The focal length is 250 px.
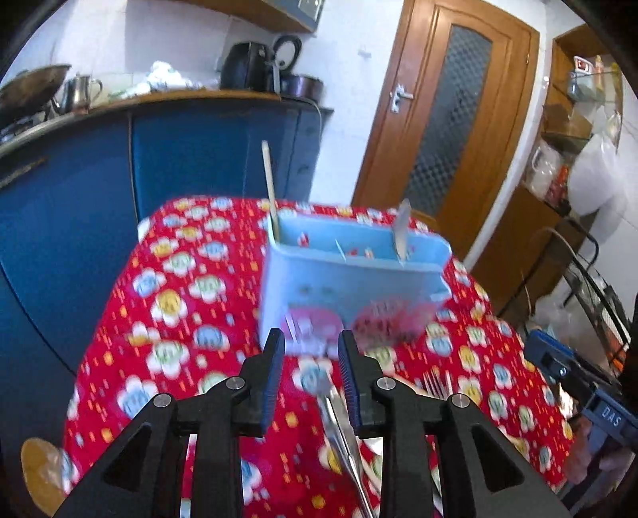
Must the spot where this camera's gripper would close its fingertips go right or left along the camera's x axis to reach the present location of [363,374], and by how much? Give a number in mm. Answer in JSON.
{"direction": "right", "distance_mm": 19}

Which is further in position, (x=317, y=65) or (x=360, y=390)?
(x=317, y=65)

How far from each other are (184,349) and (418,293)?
0.714 ft

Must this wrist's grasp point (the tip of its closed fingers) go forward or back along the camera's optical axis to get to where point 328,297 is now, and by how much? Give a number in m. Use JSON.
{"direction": "forward", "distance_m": 0.053}

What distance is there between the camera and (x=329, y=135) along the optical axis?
1.376 metres

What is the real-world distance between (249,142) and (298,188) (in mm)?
652

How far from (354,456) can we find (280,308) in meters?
0.134

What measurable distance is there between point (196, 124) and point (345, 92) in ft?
3.535

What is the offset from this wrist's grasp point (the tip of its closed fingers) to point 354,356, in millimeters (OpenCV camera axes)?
(17, 0, -33)

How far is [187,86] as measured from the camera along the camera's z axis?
417 millimetres

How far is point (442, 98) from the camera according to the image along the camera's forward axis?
97.9 centimetres

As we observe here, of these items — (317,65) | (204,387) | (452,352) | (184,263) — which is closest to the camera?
(204,387)

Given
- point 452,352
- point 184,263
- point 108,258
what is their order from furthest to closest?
point 108,258
point 184,263
point 452,352

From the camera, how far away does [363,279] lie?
17.8 centimetres

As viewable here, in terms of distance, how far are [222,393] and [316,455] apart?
0.133 meters

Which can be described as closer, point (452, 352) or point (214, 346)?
point (214, 346)

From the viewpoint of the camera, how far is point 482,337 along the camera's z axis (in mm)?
279

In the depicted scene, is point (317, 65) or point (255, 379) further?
point (317, 65)

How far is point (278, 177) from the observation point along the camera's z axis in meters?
1.128

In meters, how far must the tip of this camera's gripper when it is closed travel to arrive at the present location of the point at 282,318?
0.067

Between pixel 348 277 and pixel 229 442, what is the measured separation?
139mm

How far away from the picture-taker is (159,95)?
351 mm

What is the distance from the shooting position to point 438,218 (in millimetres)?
1389

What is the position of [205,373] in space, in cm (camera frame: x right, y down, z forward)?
(-9.3, 8.7, 18.6)

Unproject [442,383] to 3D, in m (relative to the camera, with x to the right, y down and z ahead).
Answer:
(0.136, 0.117, 0.215)

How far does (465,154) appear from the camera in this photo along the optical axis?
3.636 ft

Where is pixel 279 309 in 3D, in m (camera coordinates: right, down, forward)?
(-0.026, 0.029, 0.189)
